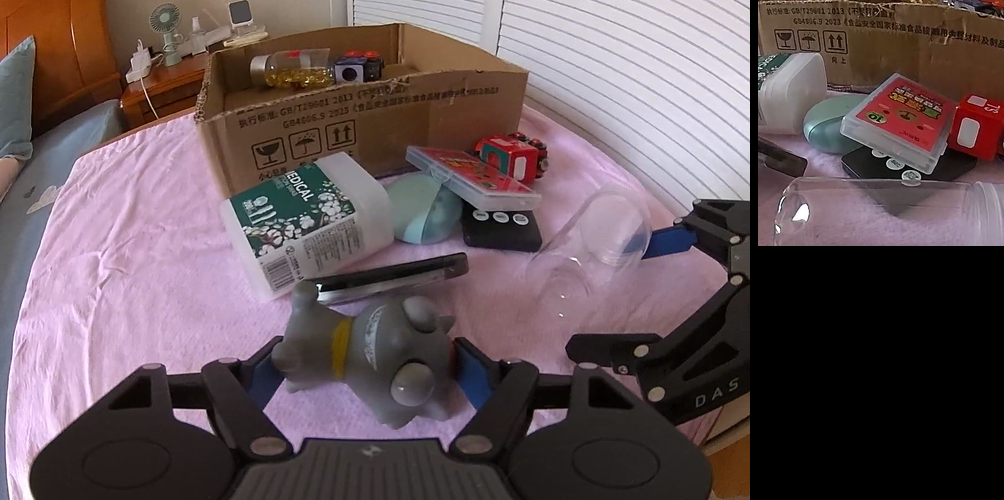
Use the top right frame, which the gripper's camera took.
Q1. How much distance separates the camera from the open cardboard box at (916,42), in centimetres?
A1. 23.3

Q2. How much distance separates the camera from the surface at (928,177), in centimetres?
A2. 18.7

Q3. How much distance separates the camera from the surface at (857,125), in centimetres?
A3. 18.3

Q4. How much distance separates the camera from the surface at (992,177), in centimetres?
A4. 19.7

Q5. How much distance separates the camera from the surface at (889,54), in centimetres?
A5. 24.8

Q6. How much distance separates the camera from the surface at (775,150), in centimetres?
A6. 18.8

